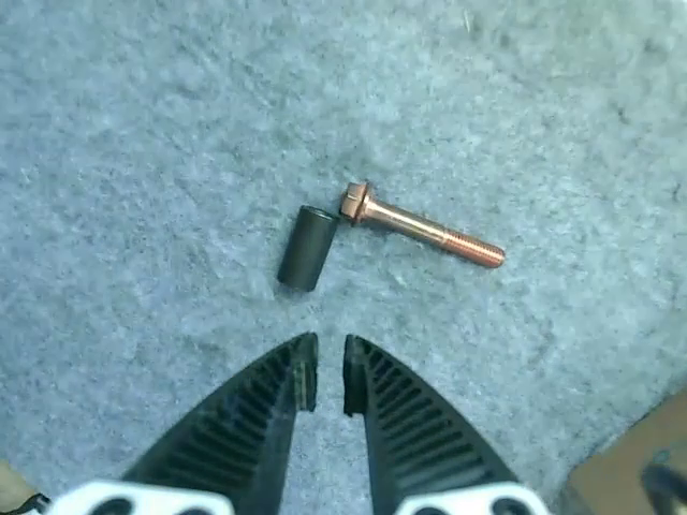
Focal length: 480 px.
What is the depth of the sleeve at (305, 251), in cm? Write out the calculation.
Actual size ≈ 3.7 cm
Opposite edges: (291, 289), (321, 210)
Size in the image = √((321 - 291)² + (289 - 210)²) = 85 px
Depth = focal length × actual size / size in the image = 480 × 3.7 / 85 = 20.9 cm
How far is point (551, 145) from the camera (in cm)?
21.5
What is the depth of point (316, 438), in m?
0.231
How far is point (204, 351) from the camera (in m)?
0.226
